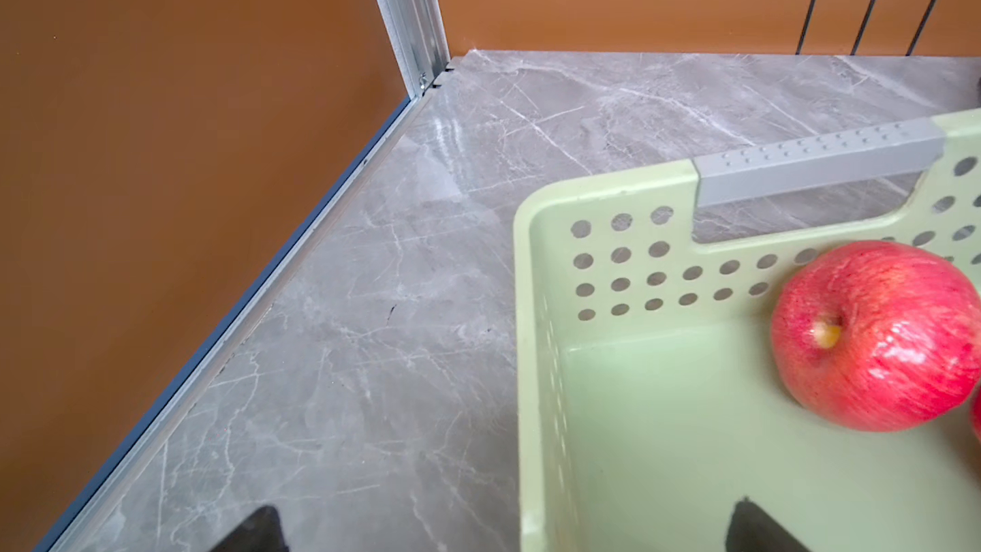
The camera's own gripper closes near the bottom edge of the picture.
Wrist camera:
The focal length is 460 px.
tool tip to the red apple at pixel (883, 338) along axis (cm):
6.4
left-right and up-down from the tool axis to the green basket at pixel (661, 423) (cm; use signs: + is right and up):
6.3, -5.0
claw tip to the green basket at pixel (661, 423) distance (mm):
113
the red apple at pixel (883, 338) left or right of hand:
right
